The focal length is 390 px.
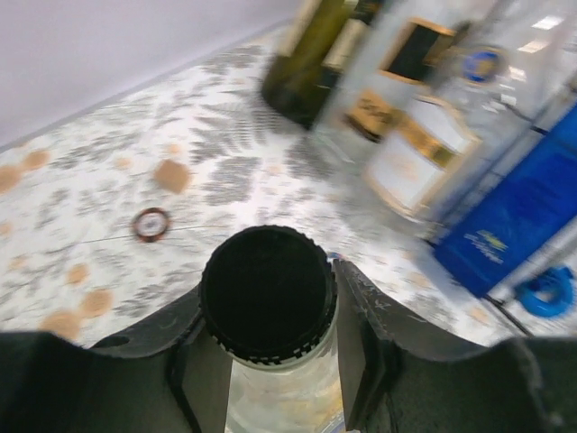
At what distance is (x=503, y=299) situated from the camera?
34.8 centimetres

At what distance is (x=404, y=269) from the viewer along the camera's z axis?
36.7cm

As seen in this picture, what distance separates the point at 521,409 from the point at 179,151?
0.45m

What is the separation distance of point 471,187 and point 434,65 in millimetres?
104

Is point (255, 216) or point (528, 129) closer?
point (528, 129)

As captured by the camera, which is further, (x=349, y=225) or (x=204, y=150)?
(x=204, y=150)

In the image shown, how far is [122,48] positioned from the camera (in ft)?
1.52

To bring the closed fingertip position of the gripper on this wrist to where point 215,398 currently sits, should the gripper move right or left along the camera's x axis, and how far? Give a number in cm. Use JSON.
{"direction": "left", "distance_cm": 1.8}

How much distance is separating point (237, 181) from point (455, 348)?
373 mm

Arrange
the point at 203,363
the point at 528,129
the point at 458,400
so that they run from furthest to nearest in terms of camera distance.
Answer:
1. the point at 528,129
2. the point at 203,363
3. the point at 458,400

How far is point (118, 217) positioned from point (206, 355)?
1.218ft

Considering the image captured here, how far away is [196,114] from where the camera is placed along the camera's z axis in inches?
18.57

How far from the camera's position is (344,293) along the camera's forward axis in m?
0.12

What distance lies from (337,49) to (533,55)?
0.548 ft

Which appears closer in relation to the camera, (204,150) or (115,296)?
(115,296)

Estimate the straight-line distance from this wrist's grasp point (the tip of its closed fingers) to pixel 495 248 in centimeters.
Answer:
22.0

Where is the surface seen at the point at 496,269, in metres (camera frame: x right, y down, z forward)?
(0.165, 0.042, 0.302)

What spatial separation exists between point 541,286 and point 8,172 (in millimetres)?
571

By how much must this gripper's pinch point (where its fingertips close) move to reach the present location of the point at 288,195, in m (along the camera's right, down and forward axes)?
(-0.002, -0.043, 0.263)

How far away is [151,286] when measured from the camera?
0.38 m

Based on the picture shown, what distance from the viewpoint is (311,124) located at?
413 millimetres

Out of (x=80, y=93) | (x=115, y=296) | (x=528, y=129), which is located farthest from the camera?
(x=80, y=93)

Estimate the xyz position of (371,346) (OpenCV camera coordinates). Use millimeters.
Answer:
(18, 28, 82)

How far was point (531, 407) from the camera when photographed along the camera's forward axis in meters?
0.03

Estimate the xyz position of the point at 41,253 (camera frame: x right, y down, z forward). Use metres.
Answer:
(-0.252, 0.037, 0.399)

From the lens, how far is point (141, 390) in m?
0.05

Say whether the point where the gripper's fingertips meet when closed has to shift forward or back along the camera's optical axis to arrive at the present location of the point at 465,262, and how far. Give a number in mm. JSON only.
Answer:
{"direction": "forward", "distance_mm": 166}
